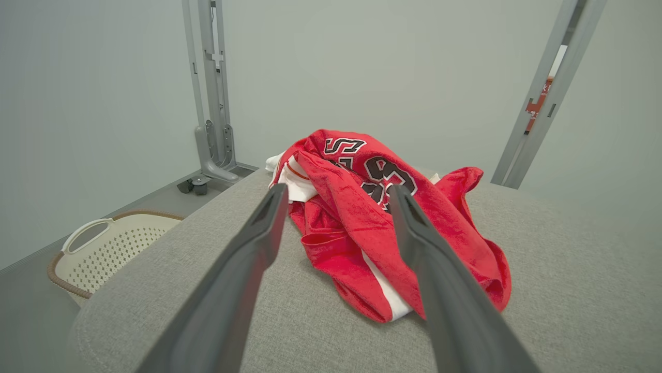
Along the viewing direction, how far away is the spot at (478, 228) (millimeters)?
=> It's about 335 millimeters away.
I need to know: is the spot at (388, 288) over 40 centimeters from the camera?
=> No.
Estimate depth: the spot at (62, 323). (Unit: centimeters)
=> Approximately 48.4 centimeters.
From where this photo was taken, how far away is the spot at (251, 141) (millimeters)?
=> Approximately 1034 millimeters.
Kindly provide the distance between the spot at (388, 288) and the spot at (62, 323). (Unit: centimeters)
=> The distance is about 68.8 centimeters.
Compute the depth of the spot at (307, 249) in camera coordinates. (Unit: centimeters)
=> Maybe 24.7 centimeters.
